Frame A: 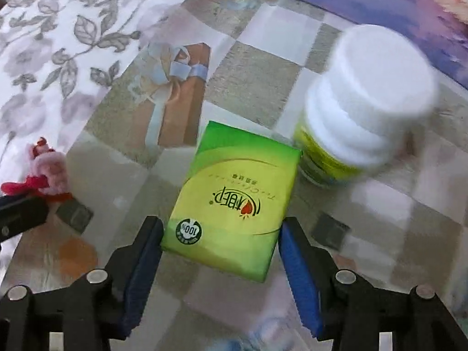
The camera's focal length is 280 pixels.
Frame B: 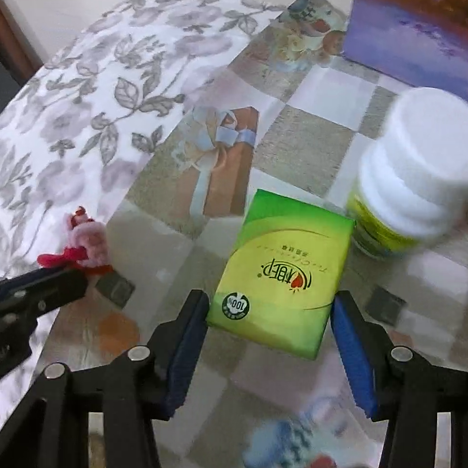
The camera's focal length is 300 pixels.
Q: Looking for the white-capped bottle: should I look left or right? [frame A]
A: Right
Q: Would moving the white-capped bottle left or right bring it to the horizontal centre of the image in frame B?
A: Left
